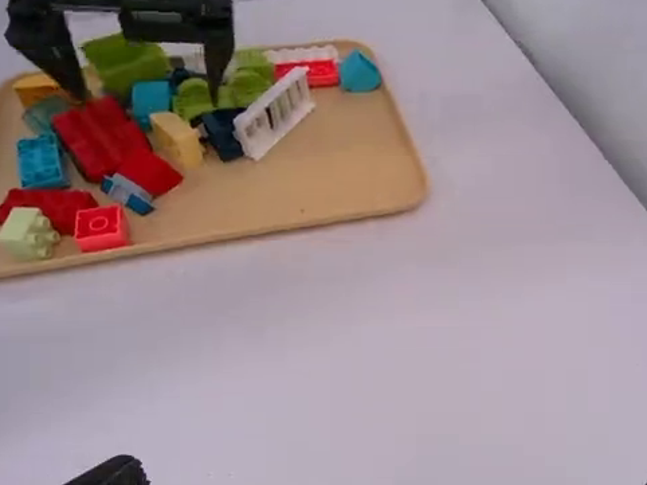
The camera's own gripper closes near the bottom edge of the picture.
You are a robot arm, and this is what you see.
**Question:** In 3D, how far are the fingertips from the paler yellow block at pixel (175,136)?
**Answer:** 17.0 inches

